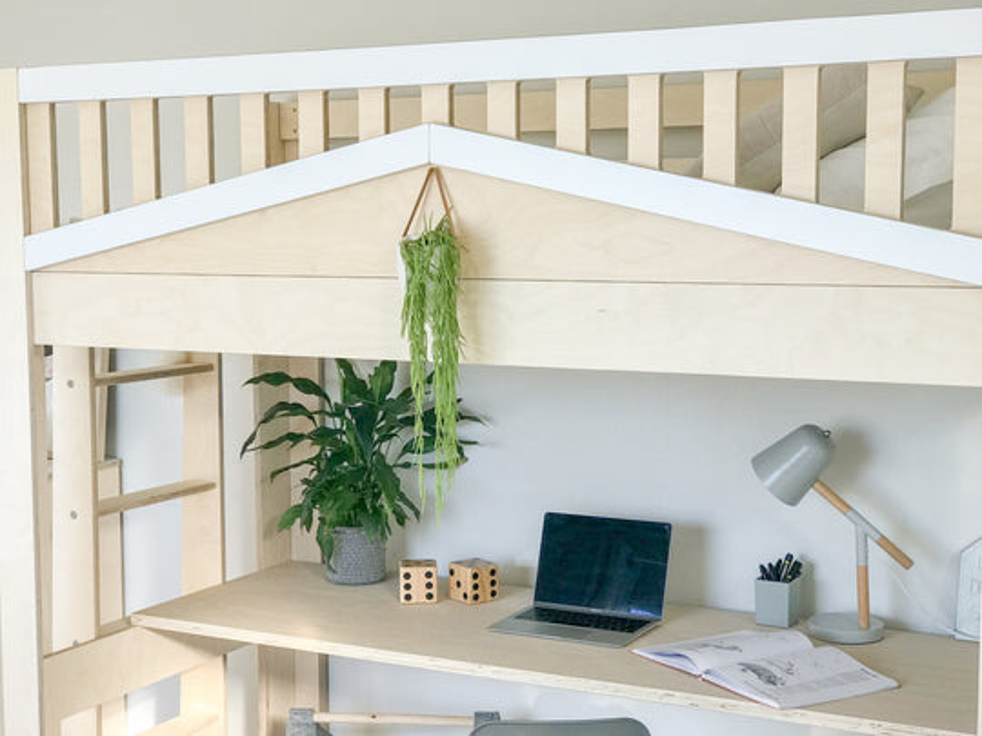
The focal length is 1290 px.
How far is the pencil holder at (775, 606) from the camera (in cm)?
222.7
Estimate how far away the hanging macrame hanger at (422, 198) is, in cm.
173.1
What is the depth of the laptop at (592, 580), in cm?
232.4
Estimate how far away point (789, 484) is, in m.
2.105
